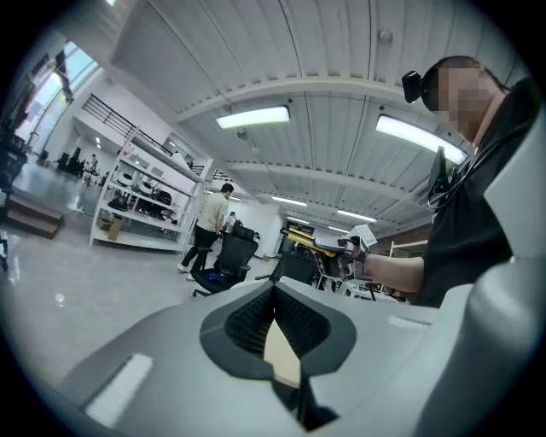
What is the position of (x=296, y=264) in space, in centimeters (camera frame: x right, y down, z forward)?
(33.3, 62.8, 167.9)

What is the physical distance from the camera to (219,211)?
1.911 meters

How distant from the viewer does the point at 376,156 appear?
1.678 m

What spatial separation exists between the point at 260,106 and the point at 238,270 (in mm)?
2421

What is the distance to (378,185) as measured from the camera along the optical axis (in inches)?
87.82

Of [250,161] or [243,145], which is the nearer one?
[243,145]

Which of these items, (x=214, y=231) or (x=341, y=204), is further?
(x=341, y=204)

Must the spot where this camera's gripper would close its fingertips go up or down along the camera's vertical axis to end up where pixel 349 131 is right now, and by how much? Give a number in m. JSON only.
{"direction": "up", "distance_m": 1.332}

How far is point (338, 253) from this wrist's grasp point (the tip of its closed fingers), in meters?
0.271

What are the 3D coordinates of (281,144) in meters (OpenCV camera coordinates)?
(0.200, -1.479, 2.376)

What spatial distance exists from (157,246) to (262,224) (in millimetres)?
4016

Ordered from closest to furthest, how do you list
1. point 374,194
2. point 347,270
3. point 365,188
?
point 347,270
point 365,188
point 374,194

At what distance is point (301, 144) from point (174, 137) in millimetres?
8738

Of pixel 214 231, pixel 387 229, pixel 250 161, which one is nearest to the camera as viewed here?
pixel 214 231

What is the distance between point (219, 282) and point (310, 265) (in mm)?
1154

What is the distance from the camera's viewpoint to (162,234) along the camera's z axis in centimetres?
273.4

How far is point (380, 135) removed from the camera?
129.5 cm

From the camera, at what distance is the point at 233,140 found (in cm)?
264.3

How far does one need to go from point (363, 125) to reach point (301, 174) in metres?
1.682

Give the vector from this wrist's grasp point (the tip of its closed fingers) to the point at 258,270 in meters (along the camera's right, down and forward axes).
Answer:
(-0.449, 1.627, 3.789)

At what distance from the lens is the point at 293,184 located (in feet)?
12.858

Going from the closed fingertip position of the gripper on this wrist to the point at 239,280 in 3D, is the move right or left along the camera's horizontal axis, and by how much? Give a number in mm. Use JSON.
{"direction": "left", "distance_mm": 424}

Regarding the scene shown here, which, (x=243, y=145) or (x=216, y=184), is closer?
(x=243, y=145)

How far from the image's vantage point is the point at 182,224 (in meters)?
2.941

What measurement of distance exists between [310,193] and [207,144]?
3.391 m

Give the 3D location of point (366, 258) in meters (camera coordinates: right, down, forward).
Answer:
(0.250, 0.106, 0.289)

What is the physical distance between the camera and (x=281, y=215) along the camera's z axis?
18.958 feet
